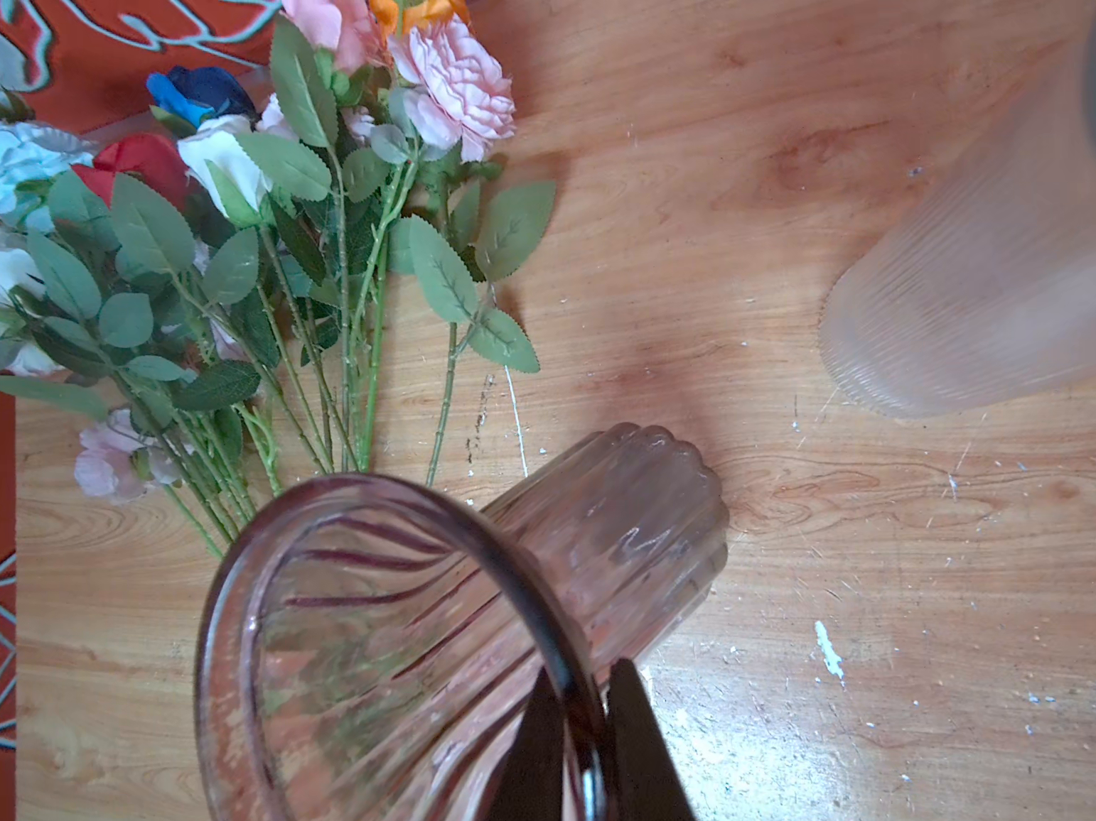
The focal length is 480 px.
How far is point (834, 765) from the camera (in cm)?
25.7
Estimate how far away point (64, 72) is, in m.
0.41
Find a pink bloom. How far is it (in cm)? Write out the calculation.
Pixel: (460, 104)
Edge pixels: (407, 104), (506, 78)
Apparent size = √((506 − 407)² + (104 − 78)²) = 102 px
Real size ≈ 5.8 cm
Distance from the camera = focal length × real size ÷ apparent size = 480 × 5.8 ÷ 102 = 27.3 cm
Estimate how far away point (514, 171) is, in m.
0.33
